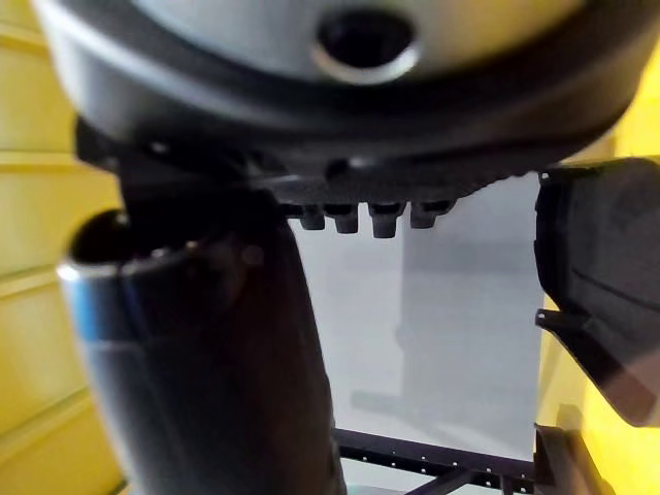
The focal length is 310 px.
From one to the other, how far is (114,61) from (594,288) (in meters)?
0.29

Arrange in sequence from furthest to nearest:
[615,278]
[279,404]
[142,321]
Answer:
[615,278], [279,404], [142,321]

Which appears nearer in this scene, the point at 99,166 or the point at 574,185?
the point at 99,166

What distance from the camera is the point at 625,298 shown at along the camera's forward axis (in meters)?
0.20

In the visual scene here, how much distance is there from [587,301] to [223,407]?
27.9 cm

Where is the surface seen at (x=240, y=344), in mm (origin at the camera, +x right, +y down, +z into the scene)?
(-14, 14, 46)

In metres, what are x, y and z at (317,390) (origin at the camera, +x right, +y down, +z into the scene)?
(-0.004, 0.031, 0.071)

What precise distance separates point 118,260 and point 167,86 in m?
0.03

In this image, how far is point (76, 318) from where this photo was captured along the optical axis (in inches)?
1.70

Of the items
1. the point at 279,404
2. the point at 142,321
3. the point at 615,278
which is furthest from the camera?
the point at 615,278

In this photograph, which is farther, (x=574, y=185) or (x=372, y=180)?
(x=574, y=185)

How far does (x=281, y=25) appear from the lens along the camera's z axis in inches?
1.76

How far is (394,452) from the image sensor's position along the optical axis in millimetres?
683

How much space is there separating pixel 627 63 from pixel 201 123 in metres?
0.08

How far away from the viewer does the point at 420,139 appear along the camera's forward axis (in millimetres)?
55

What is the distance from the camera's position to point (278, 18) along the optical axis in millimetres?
44

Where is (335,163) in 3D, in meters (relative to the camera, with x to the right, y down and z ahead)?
(0.000, -0.017, 0.059)

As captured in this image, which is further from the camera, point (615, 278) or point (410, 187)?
point (615, 278)

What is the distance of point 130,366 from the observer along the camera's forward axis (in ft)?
0.14

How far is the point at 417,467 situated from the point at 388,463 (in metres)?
0.06

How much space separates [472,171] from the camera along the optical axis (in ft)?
0.21

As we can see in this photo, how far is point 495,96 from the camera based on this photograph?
0.173 ft

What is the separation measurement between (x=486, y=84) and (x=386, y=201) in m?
0.03
